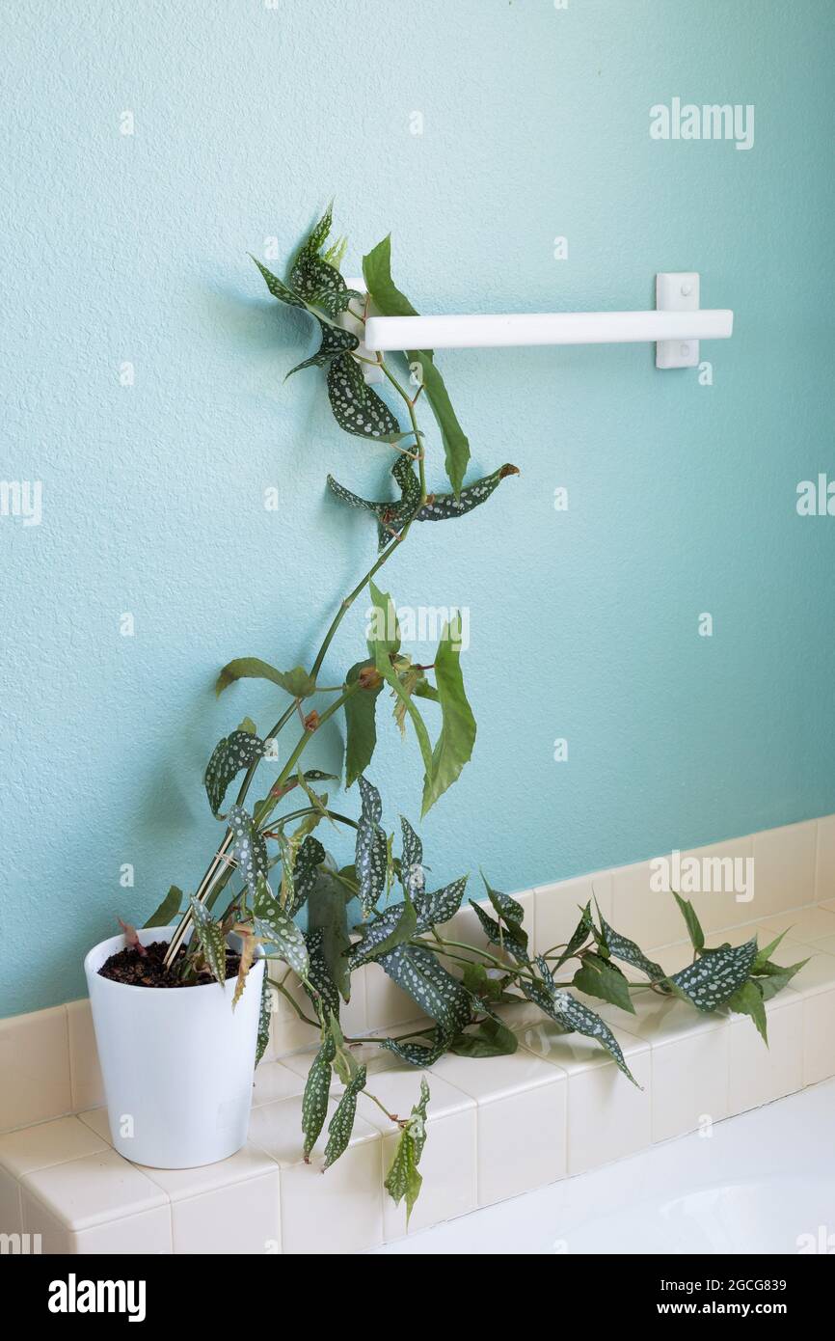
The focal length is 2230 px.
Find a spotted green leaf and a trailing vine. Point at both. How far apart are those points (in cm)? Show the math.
Spotted green leaf: at (418, 358), depth ~ 165.9 cm
Trailing vine: at (301, 800), depth ~ 171.0 cm
Offset across the image ~ 34.4 cm
Depth offset = 171.0 - 165.9 = 5.1 cm
Total distance = sqrt(offset across the image**2 + depth offset**2) = sqrt(34.4**2 + 5.1**2) = 34.8 cm
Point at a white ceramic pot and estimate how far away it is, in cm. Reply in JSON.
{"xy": [174, 1061], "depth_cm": 152.3}
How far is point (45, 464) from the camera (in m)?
1.55
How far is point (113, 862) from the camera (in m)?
1.62
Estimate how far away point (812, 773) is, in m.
2.06
